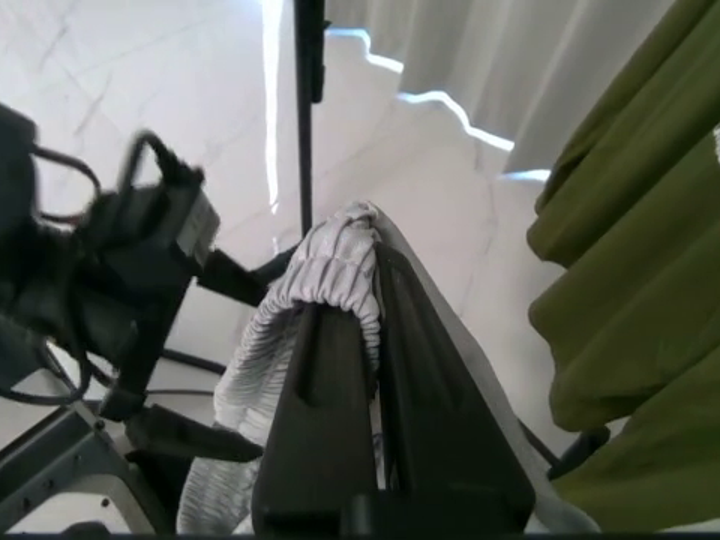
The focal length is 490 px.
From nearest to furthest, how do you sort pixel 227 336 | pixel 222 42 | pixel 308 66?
pixel 308 66
pixel 227 336
pixel 222 42

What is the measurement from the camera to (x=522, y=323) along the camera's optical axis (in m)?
1.140

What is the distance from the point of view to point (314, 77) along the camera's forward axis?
752 mm

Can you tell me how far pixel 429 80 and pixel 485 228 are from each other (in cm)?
50.1

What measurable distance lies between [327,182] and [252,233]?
0.829 feet

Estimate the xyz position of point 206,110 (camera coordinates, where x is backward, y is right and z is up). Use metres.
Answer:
(-1.392, -0.453, 0.471)

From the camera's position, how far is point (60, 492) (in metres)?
0.423

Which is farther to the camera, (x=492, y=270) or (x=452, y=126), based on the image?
(x=452, y=126)

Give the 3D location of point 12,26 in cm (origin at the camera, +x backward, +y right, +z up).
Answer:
(-150.5, -115.6, 81.4)

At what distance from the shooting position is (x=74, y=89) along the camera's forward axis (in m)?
1.382

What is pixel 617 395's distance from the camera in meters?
0.514

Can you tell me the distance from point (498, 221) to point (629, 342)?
2.729 feet

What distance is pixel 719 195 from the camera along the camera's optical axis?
1.340 feet

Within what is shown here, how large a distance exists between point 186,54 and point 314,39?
39.56 inches

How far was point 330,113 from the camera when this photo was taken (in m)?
1.431

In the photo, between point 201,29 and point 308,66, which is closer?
point 308,66

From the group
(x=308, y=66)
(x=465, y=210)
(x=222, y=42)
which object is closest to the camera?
(x=308, y=66)

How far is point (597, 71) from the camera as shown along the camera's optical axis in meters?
1.107

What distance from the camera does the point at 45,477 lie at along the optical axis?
42.8cm

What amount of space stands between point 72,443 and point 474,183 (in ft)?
3.755

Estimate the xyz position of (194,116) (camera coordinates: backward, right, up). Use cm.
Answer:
(-137.4, -48.3, 44.9)

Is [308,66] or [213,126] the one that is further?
[213,126]

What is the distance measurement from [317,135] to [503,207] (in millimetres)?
548
